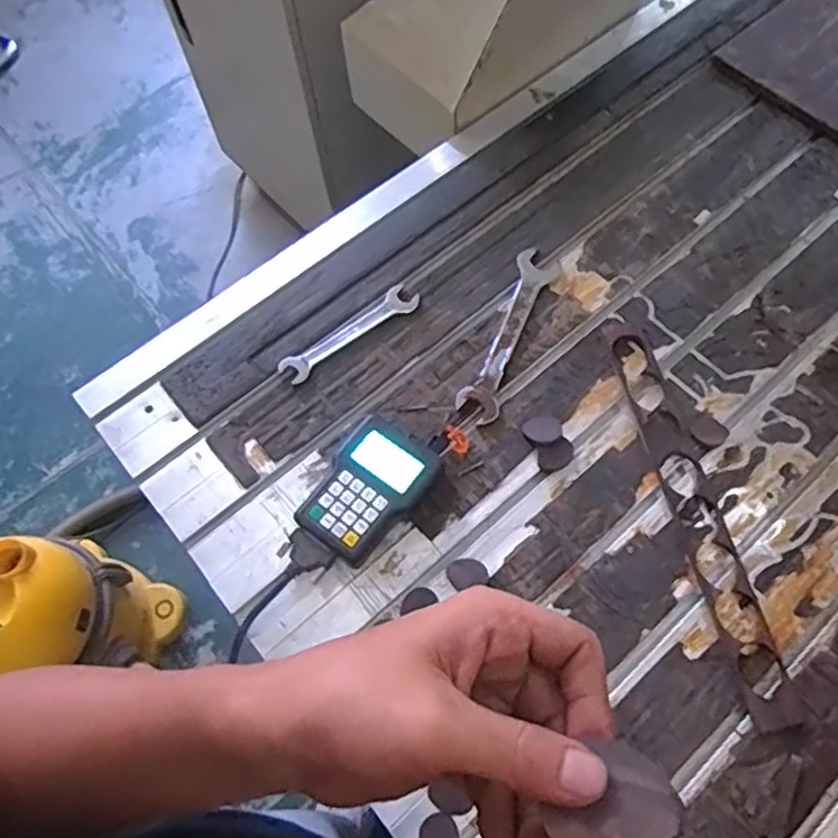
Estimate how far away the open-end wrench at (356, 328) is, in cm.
85.5
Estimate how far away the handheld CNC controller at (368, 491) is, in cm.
75.9
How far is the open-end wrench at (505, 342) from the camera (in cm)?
85.1
